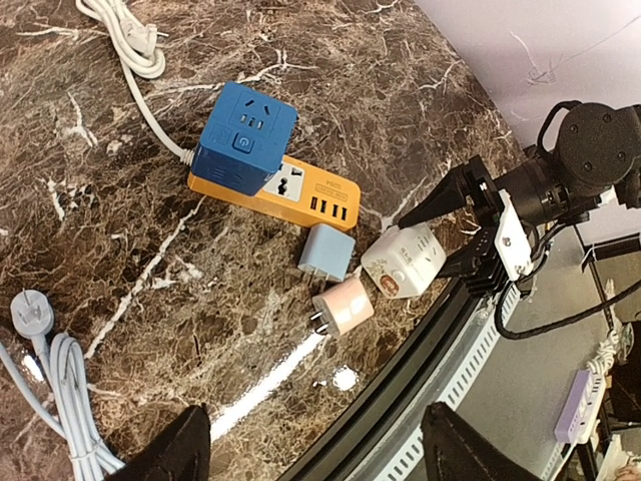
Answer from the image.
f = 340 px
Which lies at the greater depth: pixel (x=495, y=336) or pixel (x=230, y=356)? The farther one is pixel (x=495, y=336).
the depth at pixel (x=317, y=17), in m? 0.412 m or so.
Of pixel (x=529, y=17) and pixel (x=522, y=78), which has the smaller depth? Pixel (x=529, y=17), I think.
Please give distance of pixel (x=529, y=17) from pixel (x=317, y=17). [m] The distance is about 0.413 m.
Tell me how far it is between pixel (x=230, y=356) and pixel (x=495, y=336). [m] Around 0.360 m, point to point.
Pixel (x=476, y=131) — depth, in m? The depth is 0.512 m.
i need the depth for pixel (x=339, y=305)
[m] 0.301 m or so.
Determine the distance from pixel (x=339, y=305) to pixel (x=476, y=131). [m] Just about 0.406 m.
